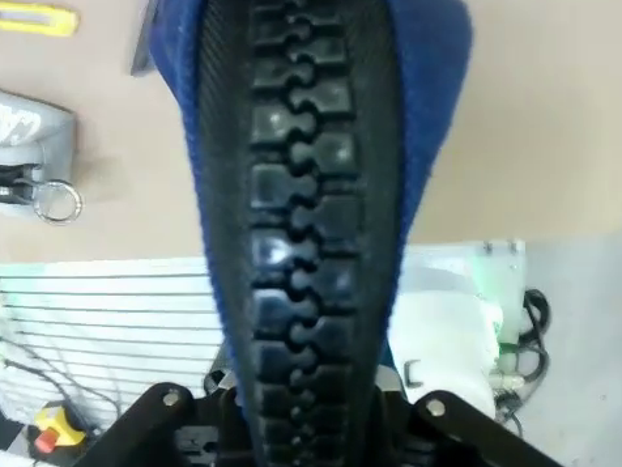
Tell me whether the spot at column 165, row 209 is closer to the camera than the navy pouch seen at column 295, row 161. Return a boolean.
false
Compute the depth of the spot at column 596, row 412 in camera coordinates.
1535 mm
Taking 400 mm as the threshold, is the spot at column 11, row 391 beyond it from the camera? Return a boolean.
true
